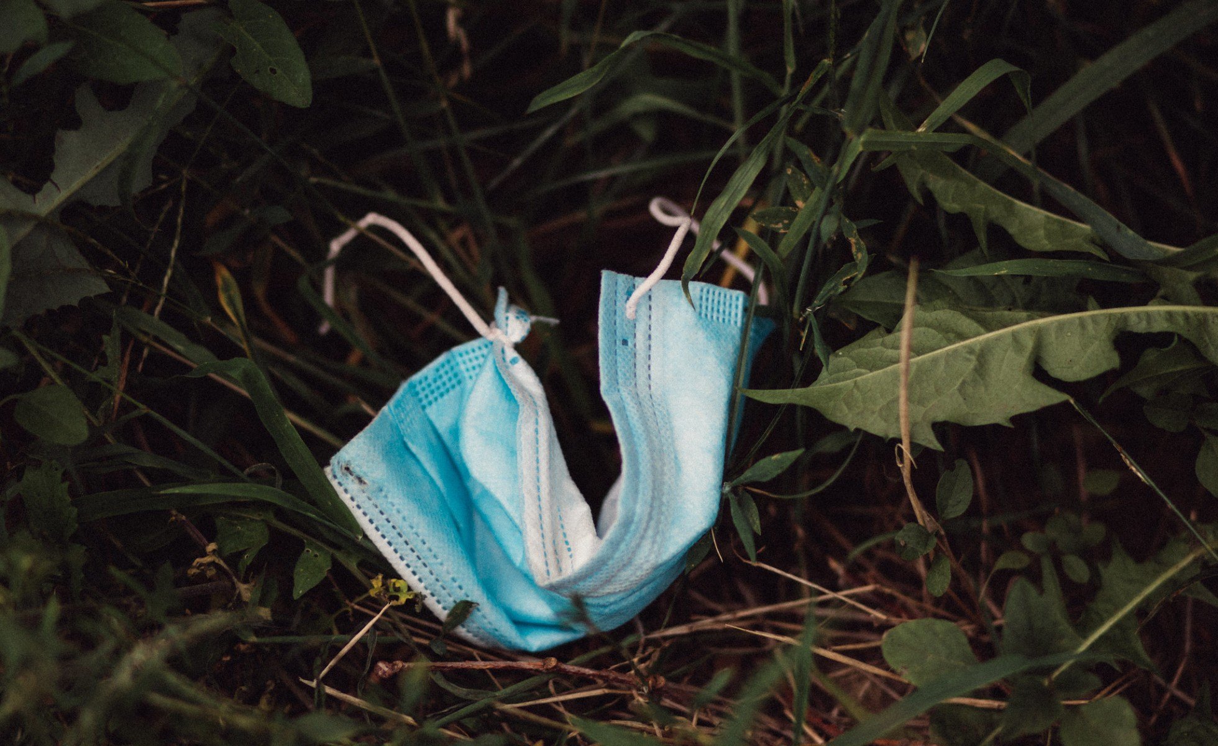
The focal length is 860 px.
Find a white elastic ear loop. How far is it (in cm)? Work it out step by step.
Pixel: (423, 261)
Endpoints: (335, 239), (511, 342)
Span in pixels = √((511 − 335)² + (342 − 239)²) = 204 px
Physical span ≈ 5.6 cm
Distance from the camera = focal length × physical span / span in pixels = 860 × 5.6 / 204 = 23.6 cm
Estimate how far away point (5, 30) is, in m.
0.178
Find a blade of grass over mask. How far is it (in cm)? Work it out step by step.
Pixel: (742, 177)
Endpoints: (681, 281), (822, 62)
Span in pixels = √((822 − 681)² + (281 − 62)²) = 260 px
Physical span ≈ 6.4 cm
Distance from the camera = focal length × physical span / span in pixels = 860 × 6.4 / 260 = 21.2 cm
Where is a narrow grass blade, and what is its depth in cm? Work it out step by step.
Pixel: (1053, 271)
Endpoints: (933, 271), (1148, 278)
Span in pixels = √((1148 − 933)² + (278 − 271)²) = 215 px
Physical span ≈ 5.2 cm
Distance from the camera = focal length × physical span / span in pixels = 860 × 5.2 / 215 = 20.8 cm
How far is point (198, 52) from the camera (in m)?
0.224
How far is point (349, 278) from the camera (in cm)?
28.1
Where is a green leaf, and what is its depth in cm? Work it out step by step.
Pixel: (189, 500)
Endpoints: (77, 502), (342, 529)
Span in pixels = √((342 − 77)² + (529 − 502)²) = 266 px
Physical span ≈ 6.6 cm
Distance from the camera = focal length × physical span / span in pixels = 860 × 6.6 / 266 = 21.3 cm
